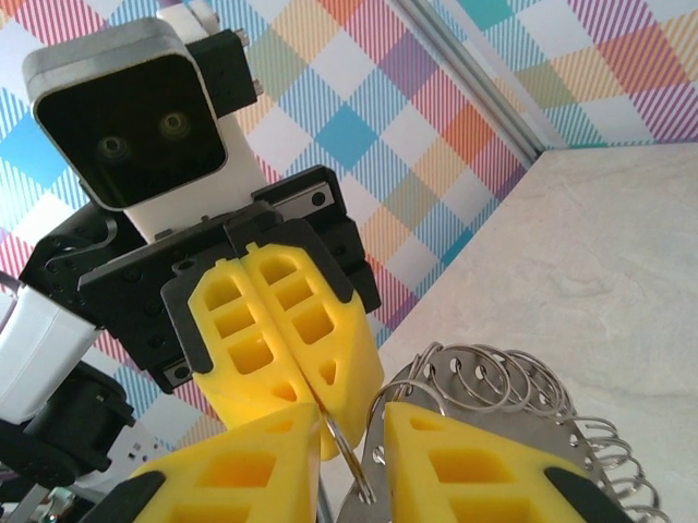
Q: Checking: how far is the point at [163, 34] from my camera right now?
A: 11 centimetres
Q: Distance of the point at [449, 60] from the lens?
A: 78 centimetres
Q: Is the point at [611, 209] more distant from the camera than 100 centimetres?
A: Nope
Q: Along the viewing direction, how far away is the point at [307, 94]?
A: 74 centimetres
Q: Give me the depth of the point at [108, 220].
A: 24 centimetres
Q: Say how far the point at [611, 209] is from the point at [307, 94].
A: 51 centimetres
